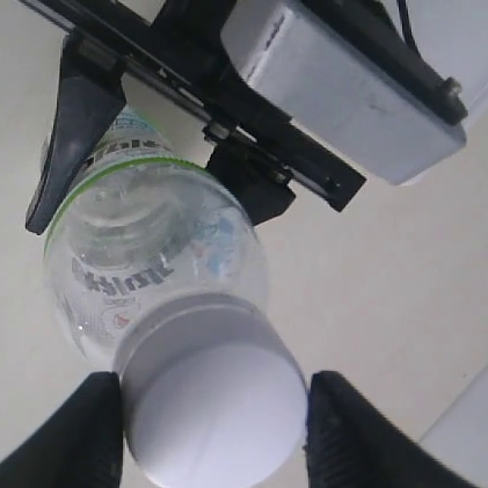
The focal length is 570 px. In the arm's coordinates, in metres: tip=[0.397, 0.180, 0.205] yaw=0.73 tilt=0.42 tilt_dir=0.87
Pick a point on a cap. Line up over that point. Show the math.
Cap: pixel (211, 423)
Spot straight below the gripper: (216, 416)
Gap right in the picture ≈ -0.006 m
Gap up in the picture ≈ 0.005 m
Picture right, in the arm's axes = (cos(yaw), sin(yaw)) = (cos(0.73), sin(0.73)) = (0.745, 0.667)
Picture up, in the arm's axes = (-sin(yaw), cos(yaw)) = (-0.667, 0.745)
Move = gap right * picture right + gap up * picture up = -0.006 * (0.745, 0.667) + 0.005 * (-0.667, 0.745) = (-0.008, 0.000) m
Goal = tip + move = (0.397, 0.180) + (-0.008, 0.000) = (0.389, 0.180) m
Length of the move = sqrt((-0.008)^2 + 0.000^2) = 0.008 m
Already lined up (within 0.02 m)? 0.008 < 0.02, so yes
